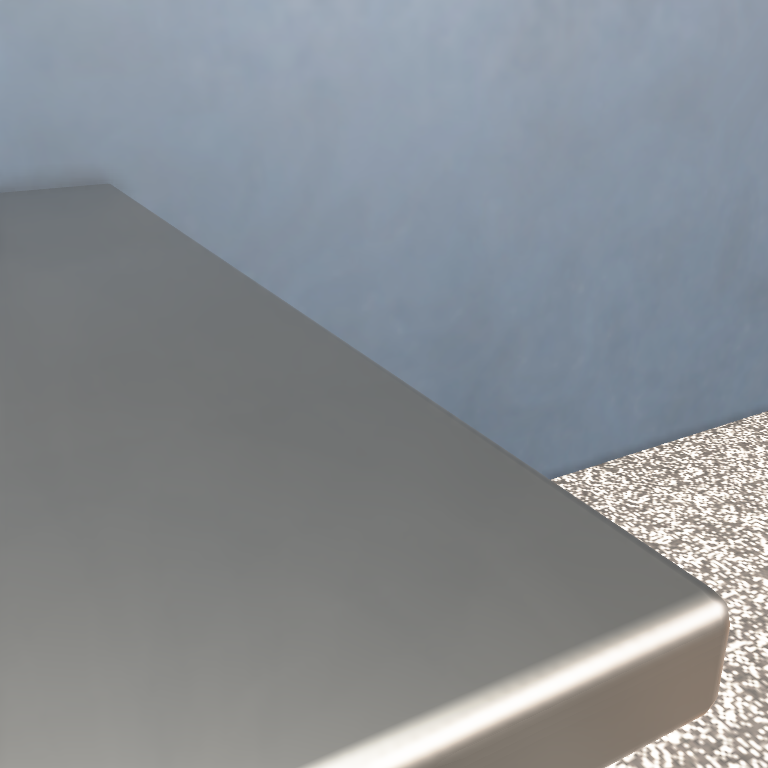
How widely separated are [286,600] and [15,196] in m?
1.283

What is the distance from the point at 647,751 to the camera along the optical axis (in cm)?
134.5

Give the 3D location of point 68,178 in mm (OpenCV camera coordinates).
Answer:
(-607, -395, 1401)

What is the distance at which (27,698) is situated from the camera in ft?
0.661

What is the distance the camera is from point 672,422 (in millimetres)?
2454

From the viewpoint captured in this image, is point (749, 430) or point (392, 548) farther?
point (749, 430)

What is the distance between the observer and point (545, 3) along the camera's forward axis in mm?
1739

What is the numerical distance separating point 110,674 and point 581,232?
1975mm

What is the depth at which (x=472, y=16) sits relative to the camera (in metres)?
1.666

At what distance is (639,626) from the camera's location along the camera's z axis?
0.220 m

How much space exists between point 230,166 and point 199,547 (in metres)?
1.390

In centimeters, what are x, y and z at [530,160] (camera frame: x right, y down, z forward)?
(37.5, -57.2, 186.2)

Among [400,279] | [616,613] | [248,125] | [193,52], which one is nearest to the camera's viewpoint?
[616,613]

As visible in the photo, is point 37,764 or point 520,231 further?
point 520,231

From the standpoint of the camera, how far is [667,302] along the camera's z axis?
2.257 metres

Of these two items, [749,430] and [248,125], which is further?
[749,430]

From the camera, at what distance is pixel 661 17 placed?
1903 mm

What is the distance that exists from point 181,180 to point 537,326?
104.6 centimetres

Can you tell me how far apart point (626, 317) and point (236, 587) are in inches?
83.52

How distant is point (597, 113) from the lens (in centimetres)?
190.9

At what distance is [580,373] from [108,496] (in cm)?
201.3

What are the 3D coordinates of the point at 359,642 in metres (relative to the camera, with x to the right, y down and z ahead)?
(-0.007, 0.077, 0.217)

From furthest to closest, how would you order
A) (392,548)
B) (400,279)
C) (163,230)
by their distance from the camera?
(400,279), (163,230), (392,548)
